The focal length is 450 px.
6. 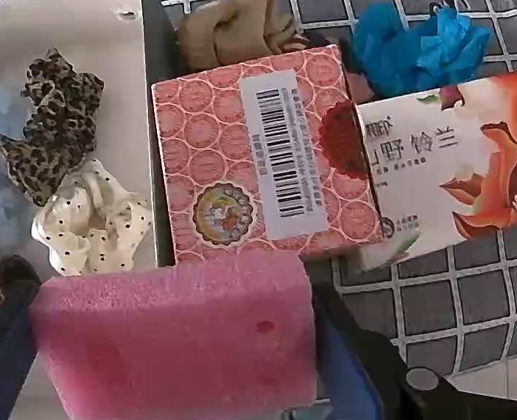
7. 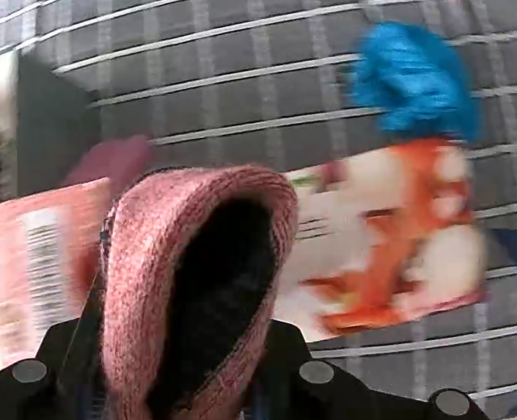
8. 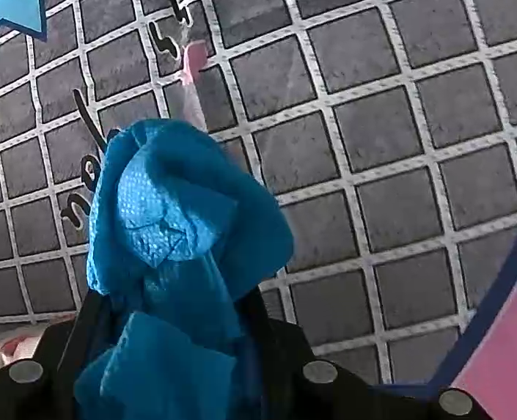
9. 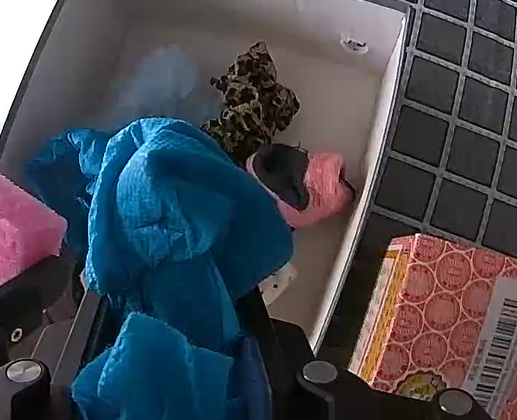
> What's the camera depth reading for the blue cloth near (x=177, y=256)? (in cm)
9.6cm.
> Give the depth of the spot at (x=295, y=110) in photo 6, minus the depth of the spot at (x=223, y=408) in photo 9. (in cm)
7.9cm.
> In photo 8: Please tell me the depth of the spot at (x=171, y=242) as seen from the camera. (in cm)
9.7cm.
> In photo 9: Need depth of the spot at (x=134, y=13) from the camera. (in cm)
29.9cm.
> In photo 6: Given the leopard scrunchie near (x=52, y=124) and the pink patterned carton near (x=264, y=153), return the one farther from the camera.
The leopard scrunchie.
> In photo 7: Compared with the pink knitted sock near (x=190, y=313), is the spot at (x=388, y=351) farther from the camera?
Yes.
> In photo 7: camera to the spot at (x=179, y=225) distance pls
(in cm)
7.2cm.
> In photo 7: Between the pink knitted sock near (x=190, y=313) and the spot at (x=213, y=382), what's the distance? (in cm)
1.3cm.
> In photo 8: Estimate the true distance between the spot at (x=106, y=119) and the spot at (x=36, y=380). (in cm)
19.4cm.
